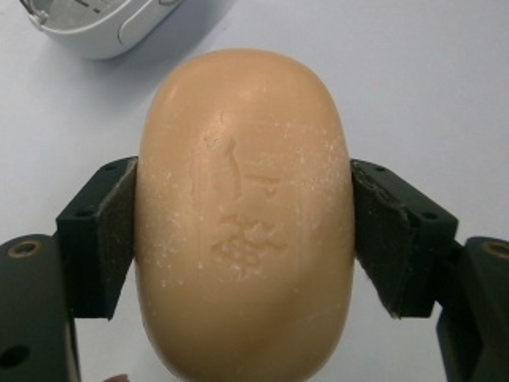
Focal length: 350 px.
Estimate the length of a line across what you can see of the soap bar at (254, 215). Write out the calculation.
Real span: about 5.3 cm
Opposite edges: (135, 215), (352, 215)
Apparent span = 352 - 135 = 217 px
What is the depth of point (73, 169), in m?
0.221
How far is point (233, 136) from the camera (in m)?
0.079
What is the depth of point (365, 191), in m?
0.087
